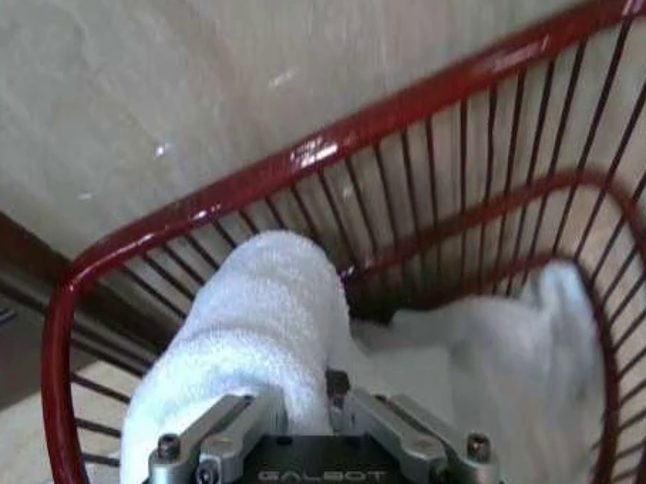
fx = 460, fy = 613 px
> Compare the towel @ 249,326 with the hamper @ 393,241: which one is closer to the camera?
The towel.
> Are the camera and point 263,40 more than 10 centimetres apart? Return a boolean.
True
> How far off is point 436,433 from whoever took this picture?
Approximately 14.4 centimetres.
